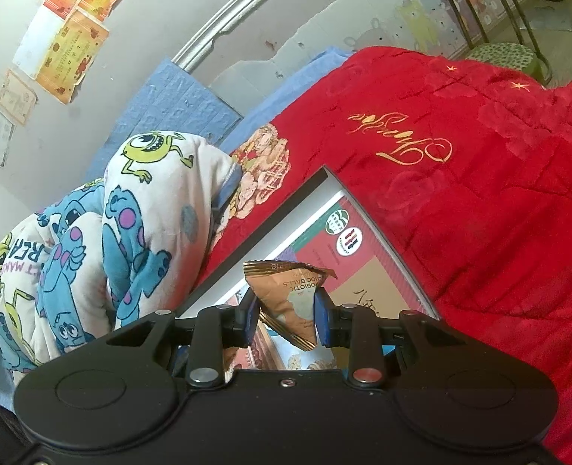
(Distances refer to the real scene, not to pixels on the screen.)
Measured point to point, the spot at <260, 77> and the spot at <170, 56> are 368 mm apart.
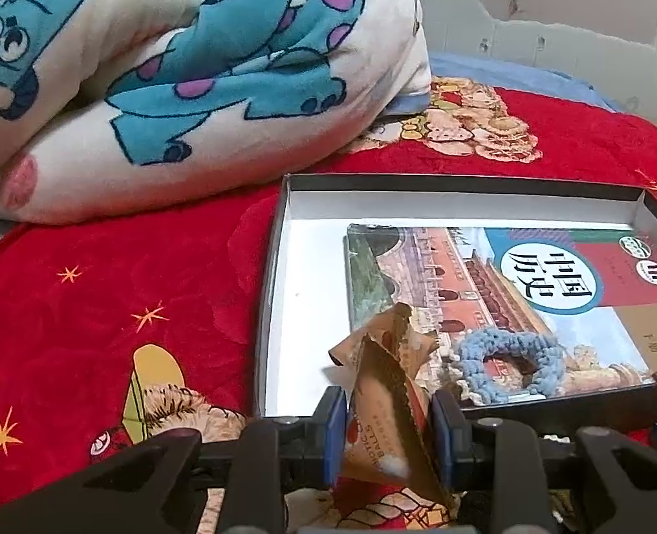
Measured point to point, the spot at <236, 364> and the spot at <285, 276> are 74 mm apart.
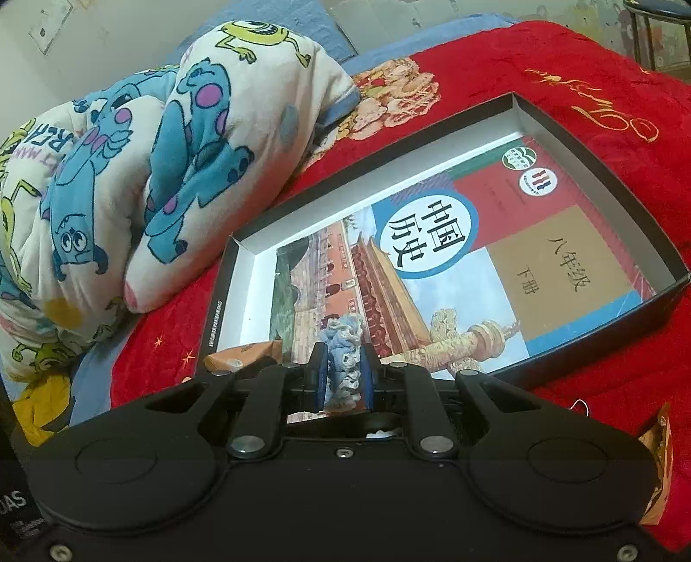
Measured point to point, the spot at <567, 70> and the spot at <335, 283> are 373 mm apart.
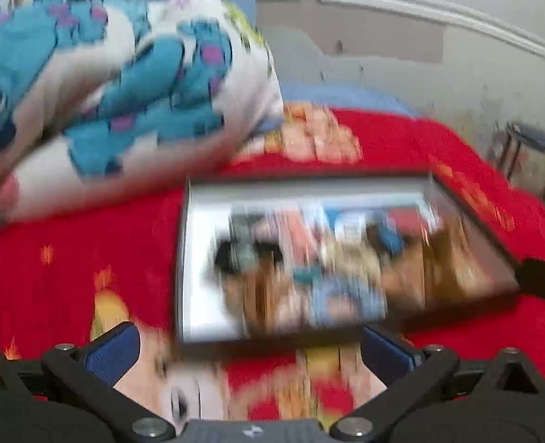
Measured point to point, the spot at <274, 35> and the spot at <66, 128> are 876 mm apart.
